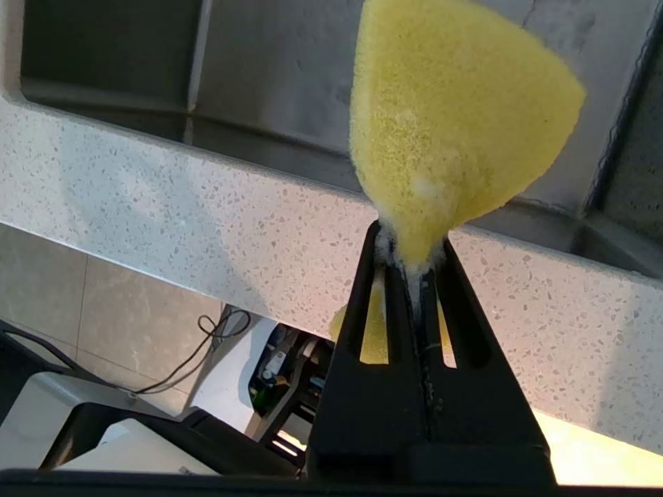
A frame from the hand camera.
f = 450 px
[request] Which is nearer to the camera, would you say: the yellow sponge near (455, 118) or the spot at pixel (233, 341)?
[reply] That would be the yellow sponge near (455, 118).
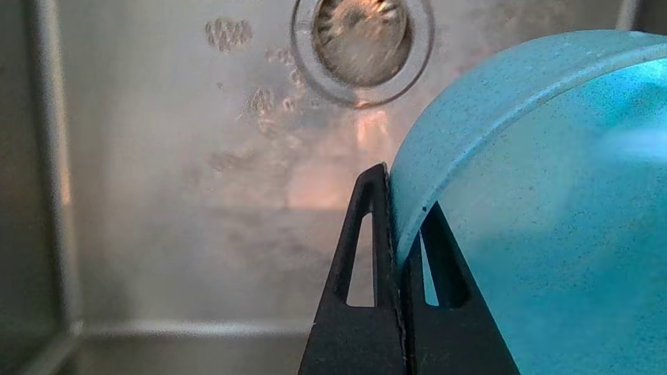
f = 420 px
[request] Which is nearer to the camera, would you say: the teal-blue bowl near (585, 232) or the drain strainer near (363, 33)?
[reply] That would be the teal-blue bowl.
